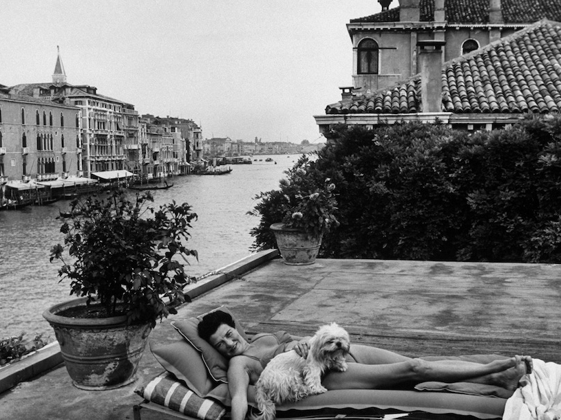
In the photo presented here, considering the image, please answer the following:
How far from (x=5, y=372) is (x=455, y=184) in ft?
28.3

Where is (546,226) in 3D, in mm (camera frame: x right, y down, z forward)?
(4578, 285, 10992)

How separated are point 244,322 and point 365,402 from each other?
3.32 m

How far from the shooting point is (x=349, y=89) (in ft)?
72.3

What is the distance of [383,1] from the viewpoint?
121ft

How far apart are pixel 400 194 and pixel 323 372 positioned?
26.8ft

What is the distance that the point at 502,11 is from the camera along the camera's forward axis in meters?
33.5

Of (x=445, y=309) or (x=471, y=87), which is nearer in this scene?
(x=445, y=309)

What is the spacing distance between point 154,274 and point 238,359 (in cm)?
113

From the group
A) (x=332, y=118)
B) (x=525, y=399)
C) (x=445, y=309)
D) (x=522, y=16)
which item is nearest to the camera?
(x=525, y=399)

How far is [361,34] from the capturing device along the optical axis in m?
32.4

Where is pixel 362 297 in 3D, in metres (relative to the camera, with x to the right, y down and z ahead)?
(1.07, 1.16, 8.36)

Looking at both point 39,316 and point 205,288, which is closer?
point 205,288

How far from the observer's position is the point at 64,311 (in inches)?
219

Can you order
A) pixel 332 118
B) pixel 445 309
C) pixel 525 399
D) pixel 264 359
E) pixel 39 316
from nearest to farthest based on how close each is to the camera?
pixel 525 399
pixel 264 359
pixel 445 309
pixel 332 118
pixel 39 316

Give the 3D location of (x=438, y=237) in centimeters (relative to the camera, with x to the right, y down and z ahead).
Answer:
(295, 51, 1192)

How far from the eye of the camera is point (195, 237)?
169 ft

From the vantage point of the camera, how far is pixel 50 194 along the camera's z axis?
75.8 metres

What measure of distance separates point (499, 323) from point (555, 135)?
5.38 m

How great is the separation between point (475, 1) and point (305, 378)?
3467cm

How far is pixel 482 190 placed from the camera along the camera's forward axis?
37.3 feet

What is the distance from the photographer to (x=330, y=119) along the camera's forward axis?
639 inches

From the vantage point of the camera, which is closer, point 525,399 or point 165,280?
point 525,399
